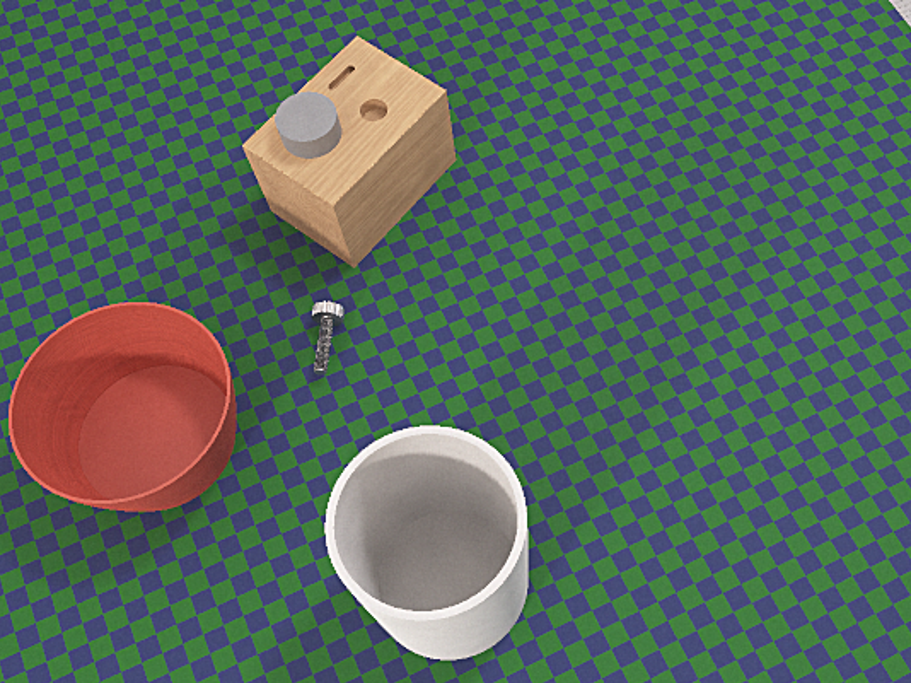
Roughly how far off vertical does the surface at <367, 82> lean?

Roughly 90°

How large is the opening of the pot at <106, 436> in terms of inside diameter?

Roughly 11.3 centimetres

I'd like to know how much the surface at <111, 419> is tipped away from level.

Roughly 0°

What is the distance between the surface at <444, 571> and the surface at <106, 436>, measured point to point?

Roughly 21.3 centimetres

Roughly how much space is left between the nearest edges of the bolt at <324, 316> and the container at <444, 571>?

Roughly 10.1 centimetres

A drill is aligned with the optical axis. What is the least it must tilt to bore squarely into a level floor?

Roughly 27°

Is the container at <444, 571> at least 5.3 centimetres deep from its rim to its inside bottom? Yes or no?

Yes

